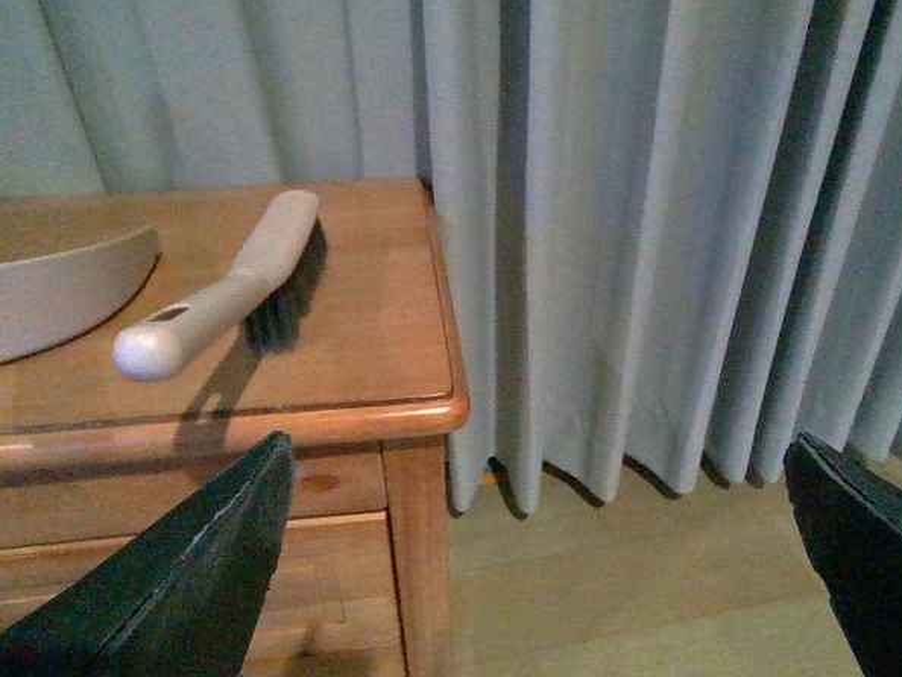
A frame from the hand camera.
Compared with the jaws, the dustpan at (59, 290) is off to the left.
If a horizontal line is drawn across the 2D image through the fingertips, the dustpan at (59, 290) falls above it.
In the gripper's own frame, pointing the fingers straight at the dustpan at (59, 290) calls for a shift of 266 mm to the left and 96 mm down.
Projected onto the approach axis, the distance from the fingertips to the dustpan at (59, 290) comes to 245 mm.
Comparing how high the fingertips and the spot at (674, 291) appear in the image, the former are lower.
